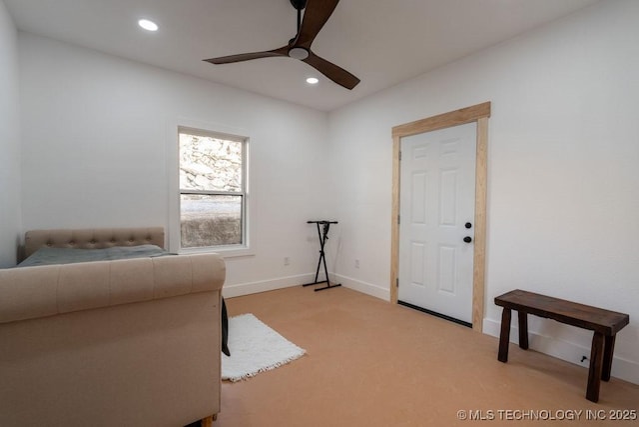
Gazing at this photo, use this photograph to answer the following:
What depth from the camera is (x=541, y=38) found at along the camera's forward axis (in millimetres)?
2354

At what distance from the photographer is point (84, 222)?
2762mm

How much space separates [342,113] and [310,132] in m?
0.57

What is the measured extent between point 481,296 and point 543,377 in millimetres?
801

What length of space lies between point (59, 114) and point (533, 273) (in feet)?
14.6

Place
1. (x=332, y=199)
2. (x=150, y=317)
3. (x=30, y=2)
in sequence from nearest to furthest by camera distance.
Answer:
(x=150, y=317)
(x=30, y=2)
(x=332, y=199)

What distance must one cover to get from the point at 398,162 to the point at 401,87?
0.90m

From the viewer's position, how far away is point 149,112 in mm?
3090

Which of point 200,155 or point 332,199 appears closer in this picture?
point 200,155

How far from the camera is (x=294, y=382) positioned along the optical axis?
6.29 feet

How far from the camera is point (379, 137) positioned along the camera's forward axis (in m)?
3.73

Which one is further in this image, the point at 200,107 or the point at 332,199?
the point at 332,199

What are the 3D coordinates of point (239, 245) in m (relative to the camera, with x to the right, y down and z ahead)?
(-1.08, 0.43, 3.86)

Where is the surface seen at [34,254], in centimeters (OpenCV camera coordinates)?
(-220, 32, 222)

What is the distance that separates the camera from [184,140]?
345 cm

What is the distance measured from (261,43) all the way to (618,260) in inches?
130

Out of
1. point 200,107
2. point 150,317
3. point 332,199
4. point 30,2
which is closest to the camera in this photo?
point 150,317

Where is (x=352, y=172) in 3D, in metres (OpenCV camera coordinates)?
(0.48, -0.59, 4.13)

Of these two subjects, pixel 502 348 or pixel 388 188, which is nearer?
pixel 502 348

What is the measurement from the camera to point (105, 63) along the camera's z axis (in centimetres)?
285

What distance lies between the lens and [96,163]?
2.82 metres

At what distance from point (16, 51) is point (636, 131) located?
15.8 feet

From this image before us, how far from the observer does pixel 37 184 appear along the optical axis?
2576 mm
